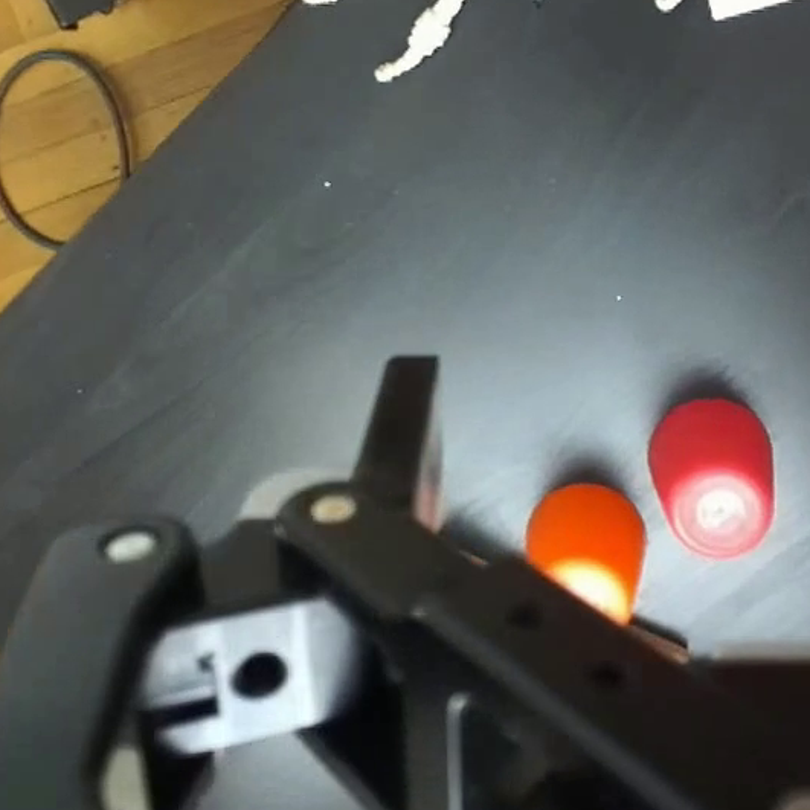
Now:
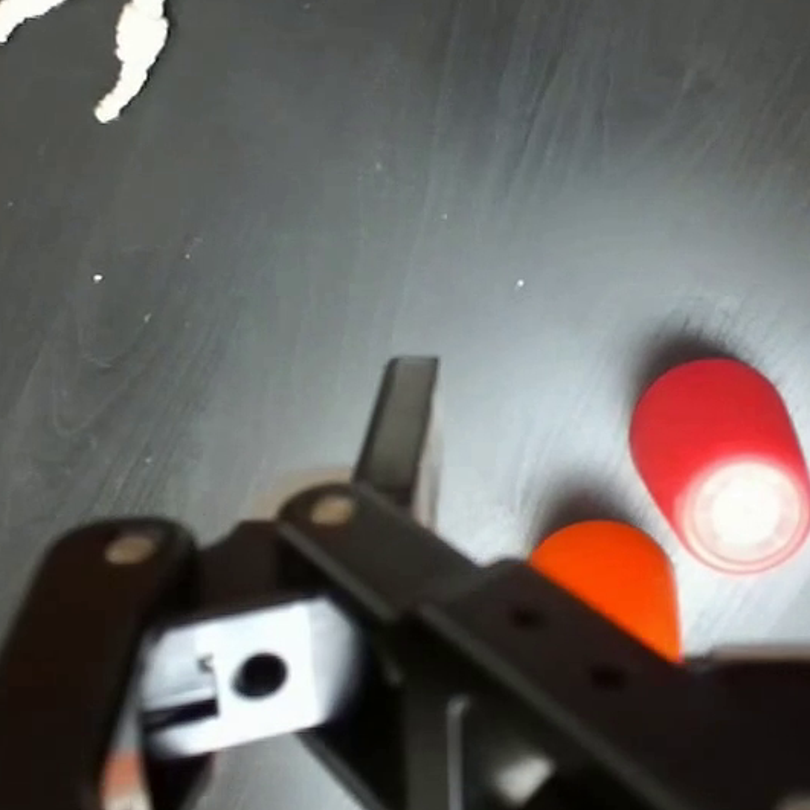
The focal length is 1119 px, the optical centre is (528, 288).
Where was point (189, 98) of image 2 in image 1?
[442, 85]
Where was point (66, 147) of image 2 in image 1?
[343, 88]
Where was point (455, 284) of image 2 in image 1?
[573, 282]
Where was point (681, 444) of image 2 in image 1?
[686, 454]
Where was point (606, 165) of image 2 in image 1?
[710, 239]
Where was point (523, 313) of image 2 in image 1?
[613, 320]
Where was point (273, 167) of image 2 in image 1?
[480, 154]
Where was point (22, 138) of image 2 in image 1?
[316, 70]
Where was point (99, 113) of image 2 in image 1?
[378, 74]
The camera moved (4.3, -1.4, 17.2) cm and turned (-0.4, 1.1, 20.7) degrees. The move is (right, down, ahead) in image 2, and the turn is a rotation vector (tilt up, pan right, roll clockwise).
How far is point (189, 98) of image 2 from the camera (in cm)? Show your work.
Match in image 1: (442, 85)
Lens distortion: small
Without the rotation = (442, 85) rotated by (0.4, -1.1, -20.7) degrees = (353, 124)
Disparity in x = 353 - 189 = 164 px
Pixels from centre = 353 - 528 = -175 px
Depth = (focal length * move right - pixels from centre * move ahead) / disparity = (1119 * 4.3 - (-175) * 17.2) / 164 = (4811.7 - (-3010)) / 164 = 7821.7 / 164 = 47.7 cm
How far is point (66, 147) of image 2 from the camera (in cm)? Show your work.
Match in image 1: (343, 88)
Lens distortion: small
Without the rotation = (343, 88) rotated by (0.4, -1.1, -20.7) degrees = (261, 162)
Disparity in x = 261 - 66 = 195 px
Pixels from centre = 261 - 528 = -267 px
Depth = (focal length * move right - pixels from centre * move ahead) / disparity = (1119 * 4.3 - (-267) * 17.2) / 195 = (4811.7 - (-4592.4)) / 195 = 9404.1 / 195 = 48.2 cm
